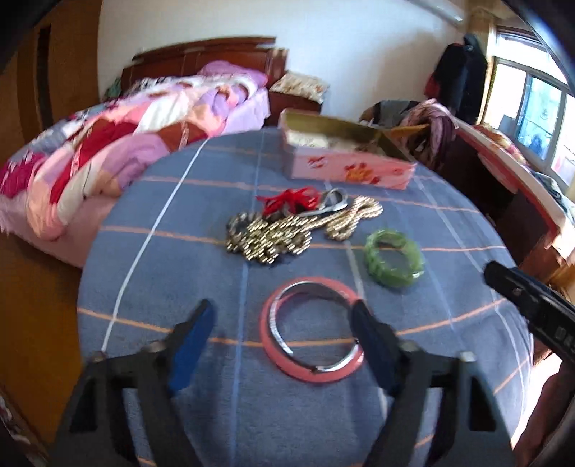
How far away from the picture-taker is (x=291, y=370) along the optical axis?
111 millimetres

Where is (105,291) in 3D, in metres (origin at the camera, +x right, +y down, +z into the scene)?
(-0.132, 0.035, 0.125)

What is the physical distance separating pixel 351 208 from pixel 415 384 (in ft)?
0.653

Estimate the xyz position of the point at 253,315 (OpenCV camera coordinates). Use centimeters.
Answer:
(-1.8, 4.7, 14.1)

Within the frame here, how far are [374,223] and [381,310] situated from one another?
0.353 ft

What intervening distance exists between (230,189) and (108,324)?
7.22 inches

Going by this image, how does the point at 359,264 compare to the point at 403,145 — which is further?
the point at 403,145

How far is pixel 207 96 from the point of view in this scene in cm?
72.5

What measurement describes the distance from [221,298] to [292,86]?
2129 mm

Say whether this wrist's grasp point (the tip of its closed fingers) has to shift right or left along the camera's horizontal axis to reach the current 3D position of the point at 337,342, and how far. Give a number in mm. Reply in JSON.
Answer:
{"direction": "right", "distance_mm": 38}

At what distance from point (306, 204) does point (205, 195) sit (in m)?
0.109

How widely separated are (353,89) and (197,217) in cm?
246.0

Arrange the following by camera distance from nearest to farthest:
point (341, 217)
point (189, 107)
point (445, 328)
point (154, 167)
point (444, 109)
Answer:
point (445, 328) < point (341, 217) < point (154, 167) < point (189, 107) < point (444, 109)

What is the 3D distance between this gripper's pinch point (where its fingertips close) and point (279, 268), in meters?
0.045

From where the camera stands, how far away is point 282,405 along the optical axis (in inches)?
3.87

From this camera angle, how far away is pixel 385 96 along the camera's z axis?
1810 millimetres

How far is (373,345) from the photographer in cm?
7.9

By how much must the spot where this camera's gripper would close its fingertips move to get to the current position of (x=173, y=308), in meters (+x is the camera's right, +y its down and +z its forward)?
(-0.072, 0.008, 0.001)

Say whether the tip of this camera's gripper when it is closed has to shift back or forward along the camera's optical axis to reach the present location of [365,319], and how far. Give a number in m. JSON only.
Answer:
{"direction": "back", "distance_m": 0.039}

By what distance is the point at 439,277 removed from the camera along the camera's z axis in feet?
0.590

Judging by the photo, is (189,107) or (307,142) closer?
(307,142)

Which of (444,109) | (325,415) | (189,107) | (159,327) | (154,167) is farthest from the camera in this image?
(444,109)

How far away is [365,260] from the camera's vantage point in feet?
0.617

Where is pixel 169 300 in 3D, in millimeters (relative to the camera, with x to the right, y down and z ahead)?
(-77, 38, 135)

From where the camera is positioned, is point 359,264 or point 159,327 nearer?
point 159,327

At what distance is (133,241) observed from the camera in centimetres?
16.3

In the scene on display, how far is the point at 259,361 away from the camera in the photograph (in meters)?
0.117
